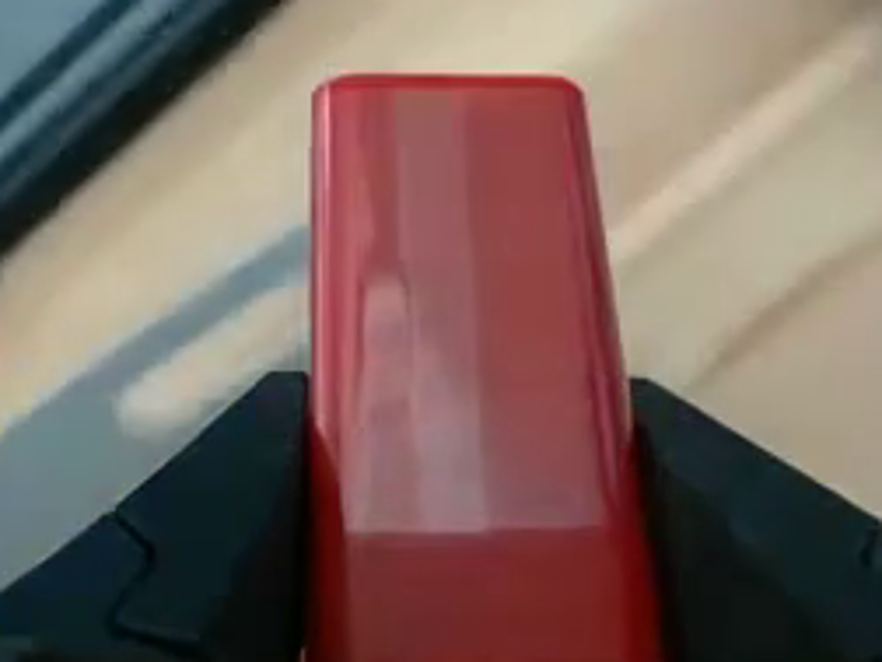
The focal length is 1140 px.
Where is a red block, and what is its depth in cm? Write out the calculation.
Pixel: (484, 607)
Opposite edges: (316, 413), (628, 413)
Apparent size = 628 - 316 = 312 px
Real size ≈ 2.5 cm
Depth = focal length × real size / apparent size = 1140 × 2.5 / 312 = 9.1 cm
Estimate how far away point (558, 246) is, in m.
0.099
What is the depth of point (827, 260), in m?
0.258
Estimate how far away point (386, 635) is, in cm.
8.3
